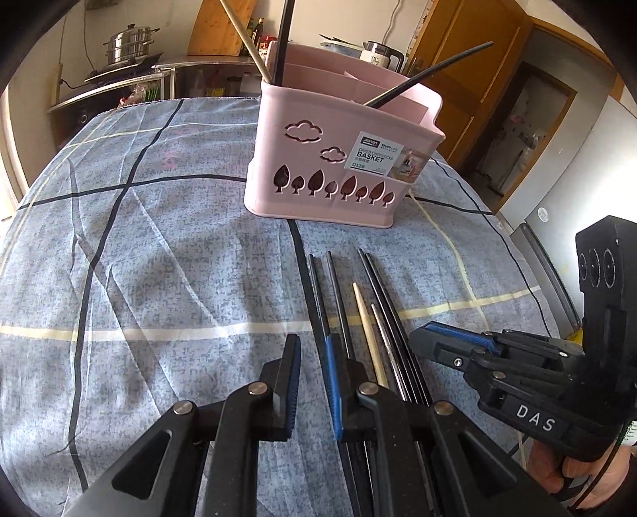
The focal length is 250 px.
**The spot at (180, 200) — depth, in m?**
0.184

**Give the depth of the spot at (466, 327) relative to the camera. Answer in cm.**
18.6

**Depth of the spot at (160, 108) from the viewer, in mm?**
292

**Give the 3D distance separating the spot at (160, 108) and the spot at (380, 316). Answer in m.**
0.481

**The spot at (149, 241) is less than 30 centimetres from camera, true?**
yes

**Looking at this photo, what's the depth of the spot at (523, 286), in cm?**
25.8

